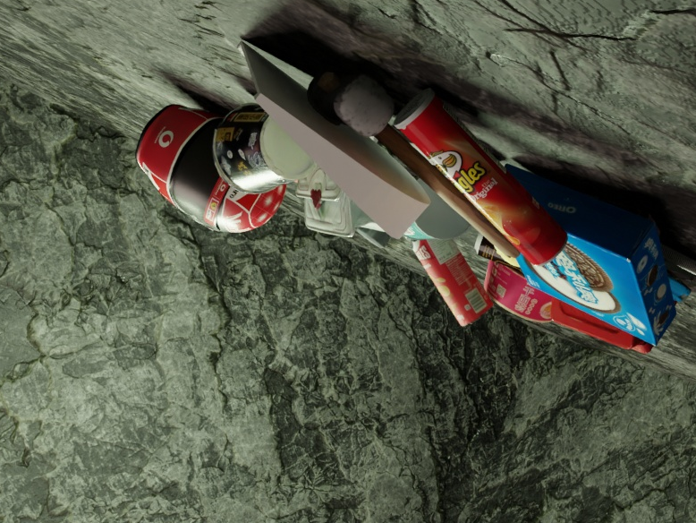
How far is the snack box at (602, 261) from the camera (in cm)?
98.8
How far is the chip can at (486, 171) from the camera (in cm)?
83.8
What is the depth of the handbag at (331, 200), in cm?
123.1
